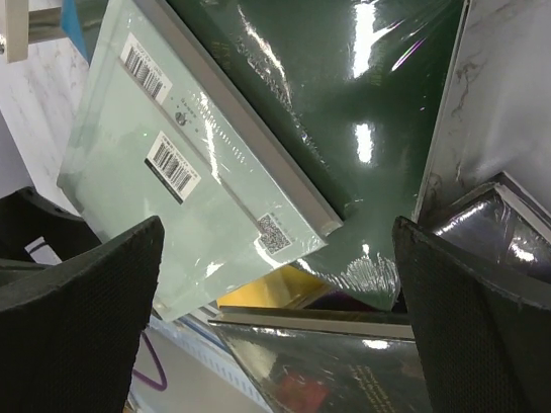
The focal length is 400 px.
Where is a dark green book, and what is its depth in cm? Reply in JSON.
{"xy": [343, 100], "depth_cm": 15.6}
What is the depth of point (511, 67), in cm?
15.4
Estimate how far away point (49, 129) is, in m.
0.506
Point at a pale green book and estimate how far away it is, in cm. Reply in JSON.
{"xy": [162, 180], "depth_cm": 22.1}
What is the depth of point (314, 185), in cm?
18.4
